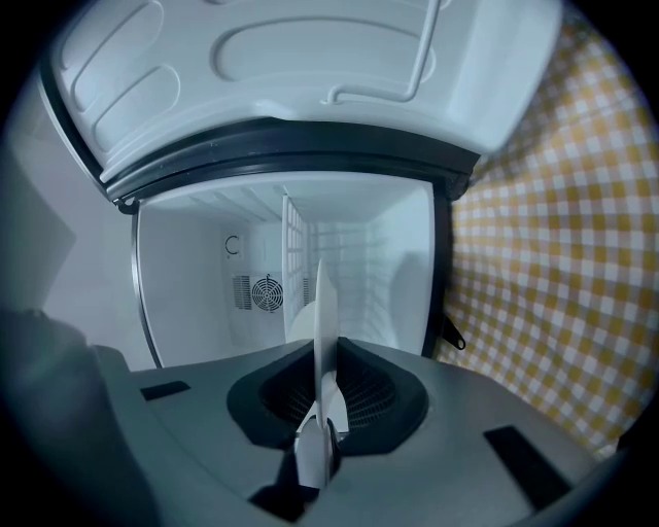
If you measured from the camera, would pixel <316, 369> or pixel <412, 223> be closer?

Pixel <316, 369>

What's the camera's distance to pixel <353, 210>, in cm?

25.9 cm

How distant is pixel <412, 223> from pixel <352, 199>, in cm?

8.8 cm

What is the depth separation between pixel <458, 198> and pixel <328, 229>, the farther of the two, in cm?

20.1 cm

